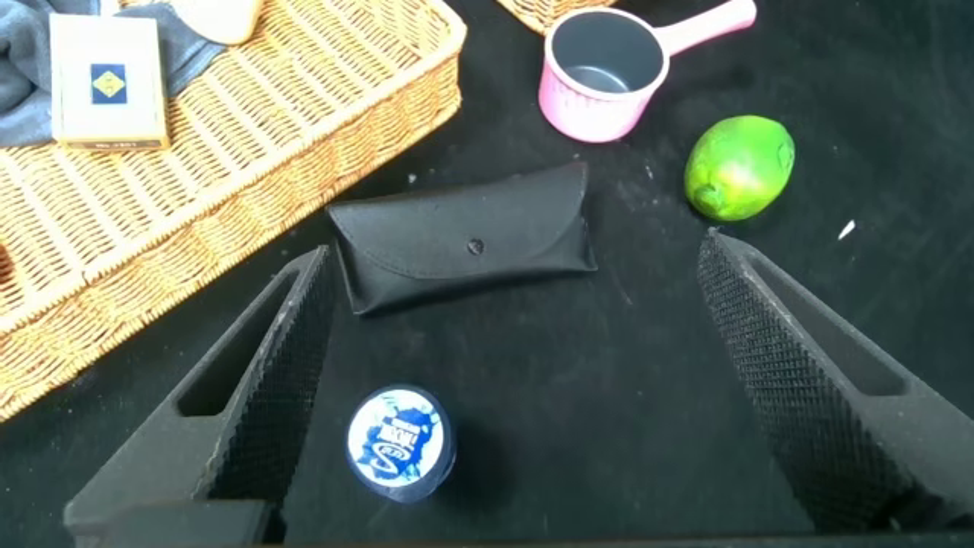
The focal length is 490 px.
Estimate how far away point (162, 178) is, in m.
0.338
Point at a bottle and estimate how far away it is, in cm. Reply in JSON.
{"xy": [399, 443], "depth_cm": 21.1}
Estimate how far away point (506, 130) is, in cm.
38.0
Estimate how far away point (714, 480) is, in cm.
28.4
